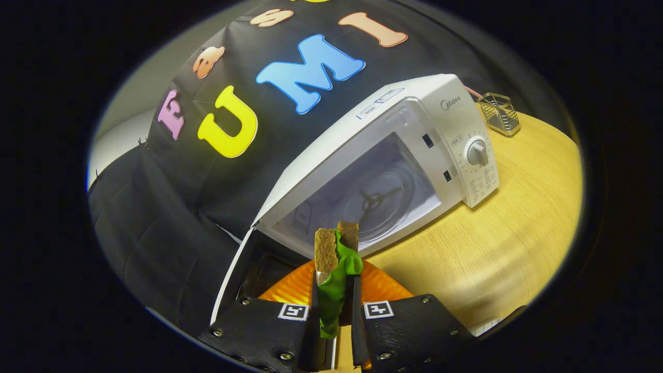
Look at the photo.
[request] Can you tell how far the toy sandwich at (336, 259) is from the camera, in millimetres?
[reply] Somewhere near 111 mm.
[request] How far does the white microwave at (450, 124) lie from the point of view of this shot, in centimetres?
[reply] Looks like 14.6 cm.
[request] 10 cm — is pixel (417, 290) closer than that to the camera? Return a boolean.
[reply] false
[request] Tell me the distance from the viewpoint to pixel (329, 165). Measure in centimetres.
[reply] Approximately 20.3 cm.
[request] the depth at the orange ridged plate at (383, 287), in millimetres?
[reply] It's 86 mm away.
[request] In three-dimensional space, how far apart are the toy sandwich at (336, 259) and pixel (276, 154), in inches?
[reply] I'd say 25.1 in.
